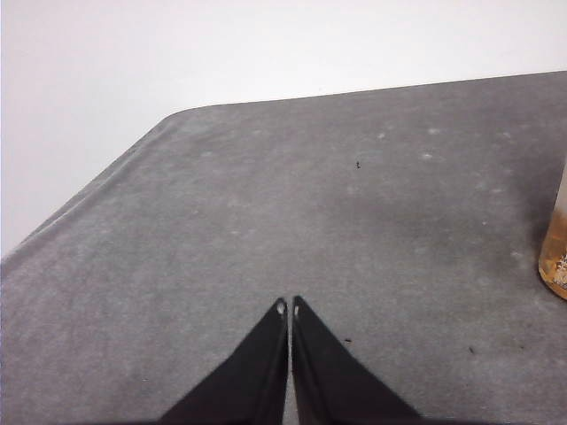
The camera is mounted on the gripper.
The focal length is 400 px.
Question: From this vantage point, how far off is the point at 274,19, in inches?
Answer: Close to 25.4 inches.

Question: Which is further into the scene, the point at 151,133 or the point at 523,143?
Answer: I'd go with the point at 151,133.

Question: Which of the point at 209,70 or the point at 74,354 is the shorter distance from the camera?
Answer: Should be the point at 74,354.

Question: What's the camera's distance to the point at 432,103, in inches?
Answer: 23.3 inches.

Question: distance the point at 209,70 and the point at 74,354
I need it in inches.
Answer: 21.4 inches

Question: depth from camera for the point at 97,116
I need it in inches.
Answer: Roughly 30.4 inches.

